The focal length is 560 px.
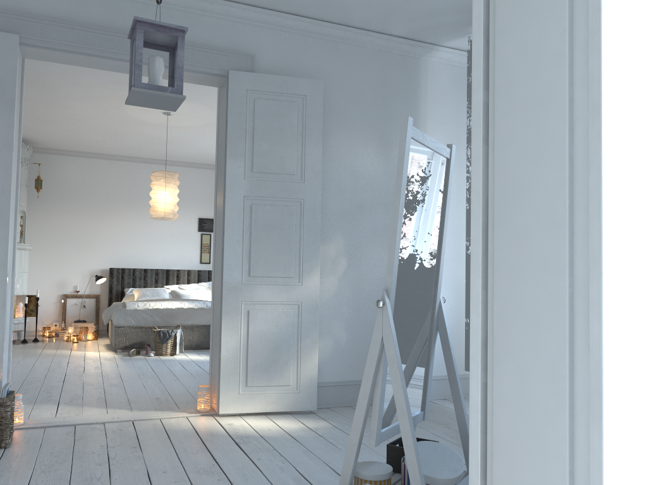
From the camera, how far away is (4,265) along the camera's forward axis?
3260 millimetres

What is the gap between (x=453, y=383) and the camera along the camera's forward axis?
228 cm

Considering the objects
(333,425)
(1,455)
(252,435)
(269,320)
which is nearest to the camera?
(1,455)

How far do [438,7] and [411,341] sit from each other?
8.87ft

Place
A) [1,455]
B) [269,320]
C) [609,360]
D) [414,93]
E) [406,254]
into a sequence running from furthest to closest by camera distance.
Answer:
[414,93]
[269,320]
[1,455]
[406,254]
[609,360]

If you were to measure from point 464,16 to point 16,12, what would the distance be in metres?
2.92

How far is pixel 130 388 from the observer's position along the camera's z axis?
461cm

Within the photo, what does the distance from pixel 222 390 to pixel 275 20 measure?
8.52 ft

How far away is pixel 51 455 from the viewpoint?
2860mm

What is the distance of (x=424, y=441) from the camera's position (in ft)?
6.81

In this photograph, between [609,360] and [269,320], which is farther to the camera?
[269,320]

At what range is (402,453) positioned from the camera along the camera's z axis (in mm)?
2178

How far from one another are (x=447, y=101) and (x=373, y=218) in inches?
47.6

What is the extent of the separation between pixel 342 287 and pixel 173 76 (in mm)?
2162

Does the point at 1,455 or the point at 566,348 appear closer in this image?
the point at 566,348

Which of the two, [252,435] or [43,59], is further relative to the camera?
[43,59]

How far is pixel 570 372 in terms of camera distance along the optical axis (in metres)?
1.05

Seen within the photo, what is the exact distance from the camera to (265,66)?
4.01 metres

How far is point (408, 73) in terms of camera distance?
4.47 metres

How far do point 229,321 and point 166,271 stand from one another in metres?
5.53

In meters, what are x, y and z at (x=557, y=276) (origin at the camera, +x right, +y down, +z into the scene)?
(0.45, 0.05, 1.08)

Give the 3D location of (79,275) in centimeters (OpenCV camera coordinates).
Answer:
(-375, 34, 861)

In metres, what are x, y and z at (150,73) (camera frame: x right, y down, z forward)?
(-0.74, -0.77, 2.41)
